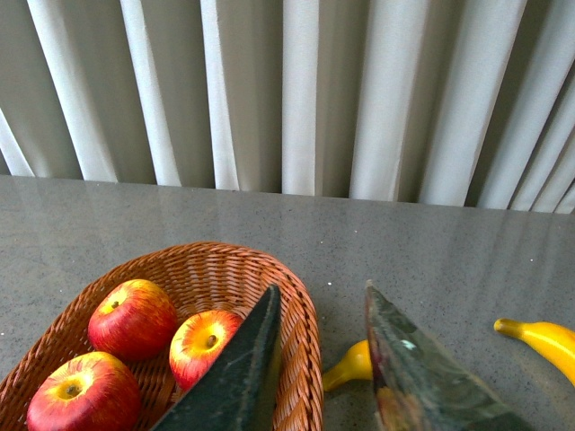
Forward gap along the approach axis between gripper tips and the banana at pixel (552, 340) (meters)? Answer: 0.172
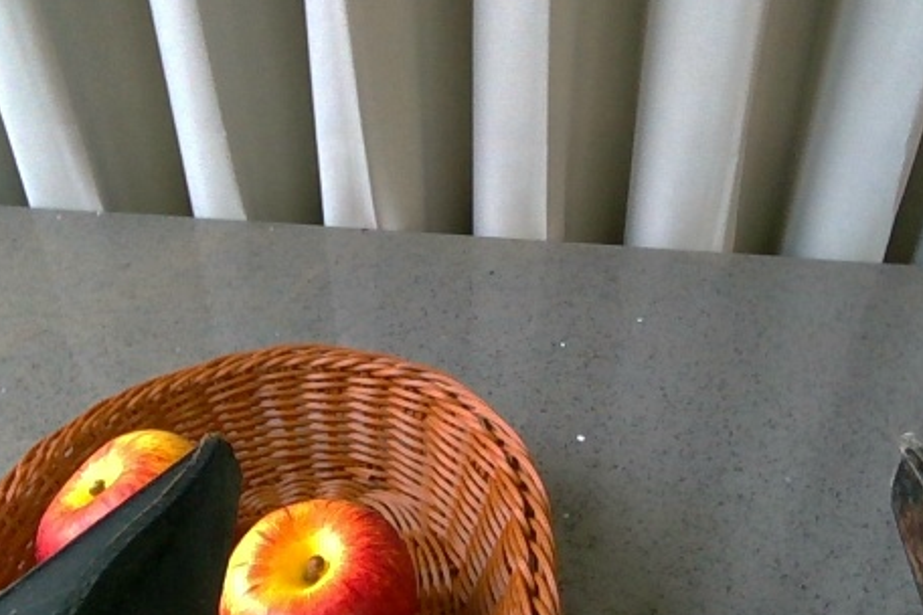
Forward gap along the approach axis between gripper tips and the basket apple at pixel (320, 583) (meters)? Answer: 0.115
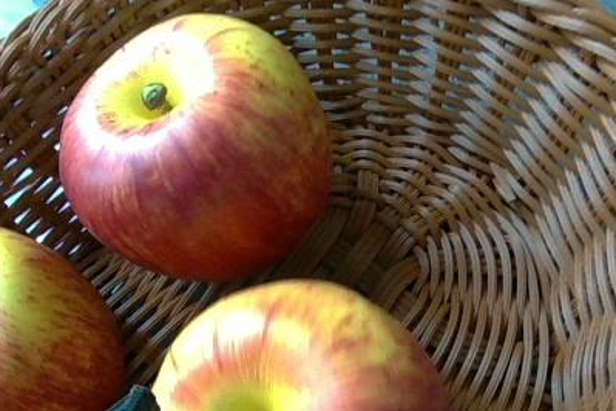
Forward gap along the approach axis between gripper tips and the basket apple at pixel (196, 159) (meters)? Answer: 0.066
